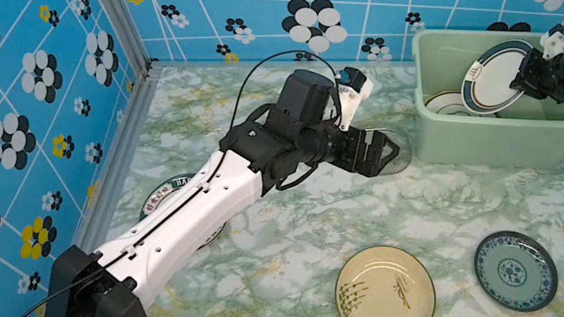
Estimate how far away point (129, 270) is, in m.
0.433
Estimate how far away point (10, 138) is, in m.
0.788
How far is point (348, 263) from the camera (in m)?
0.871
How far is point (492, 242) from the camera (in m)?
0.913
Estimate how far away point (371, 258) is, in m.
0.887
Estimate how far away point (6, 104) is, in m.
0.776
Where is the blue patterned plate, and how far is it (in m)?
(513, 269), 0.885 m
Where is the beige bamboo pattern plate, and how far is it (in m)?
(385, 295), 0.855 m
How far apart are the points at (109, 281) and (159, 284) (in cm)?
4.4
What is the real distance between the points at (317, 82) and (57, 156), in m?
0.618
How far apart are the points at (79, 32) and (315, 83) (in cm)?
67.0
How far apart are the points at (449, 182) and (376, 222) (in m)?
0.192
